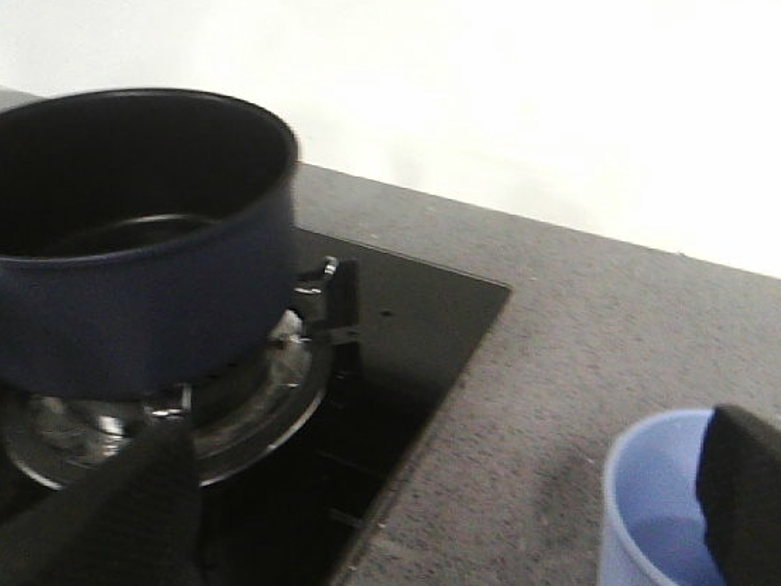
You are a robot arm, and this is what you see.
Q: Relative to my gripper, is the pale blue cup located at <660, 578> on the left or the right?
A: Right.
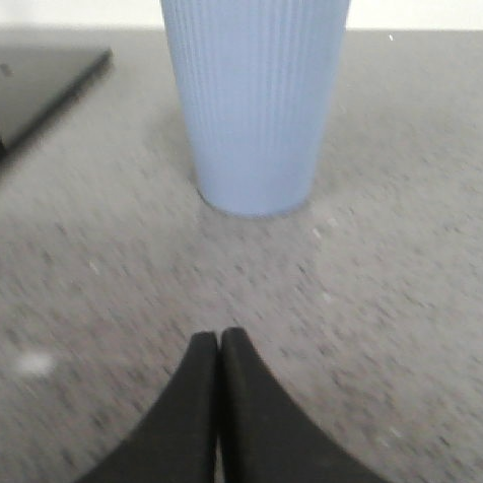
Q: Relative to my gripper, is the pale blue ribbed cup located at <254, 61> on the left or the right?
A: Right.
